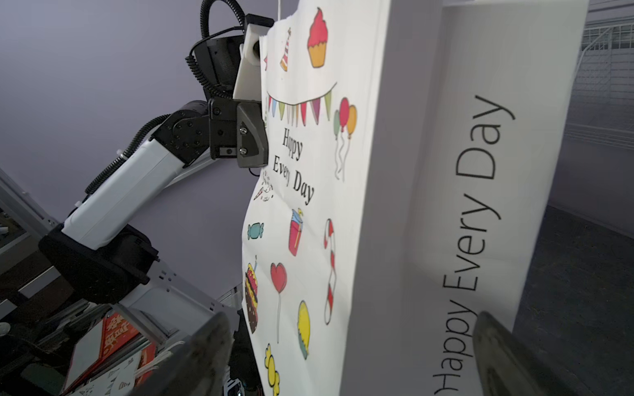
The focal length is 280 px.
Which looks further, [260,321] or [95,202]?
[95,202]

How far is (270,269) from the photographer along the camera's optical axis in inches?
8.40

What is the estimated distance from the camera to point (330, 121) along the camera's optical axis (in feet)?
0.388

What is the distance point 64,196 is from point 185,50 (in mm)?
411

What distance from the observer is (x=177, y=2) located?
62.1 centimetres

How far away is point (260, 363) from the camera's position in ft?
0.732

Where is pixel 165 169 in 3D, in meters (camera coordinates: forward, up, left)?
(0.370, 0.036, 0.187)

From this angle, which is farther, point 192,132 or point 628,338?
point 628,338

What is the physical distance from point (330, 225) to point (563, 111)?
92mm

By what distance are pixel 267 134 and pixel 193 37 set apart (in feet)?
1.824

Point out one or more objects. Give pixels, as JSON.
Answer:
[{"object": "paper bag", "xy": [378, 189]}]

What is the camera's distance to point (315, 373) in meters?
0.137

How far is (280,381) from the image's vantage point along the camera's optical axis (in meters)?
0.184

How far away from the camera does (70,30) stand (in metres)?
0.592

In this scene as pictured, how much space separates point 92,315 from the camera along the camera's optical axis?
1.136m

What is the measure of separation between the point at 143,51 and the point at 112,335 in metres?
0.830

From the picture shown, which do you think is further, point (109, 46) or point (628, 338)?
point (109, 46)

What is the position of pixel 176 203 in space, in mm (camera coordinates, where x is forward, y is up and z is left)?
(773, -9, 358)
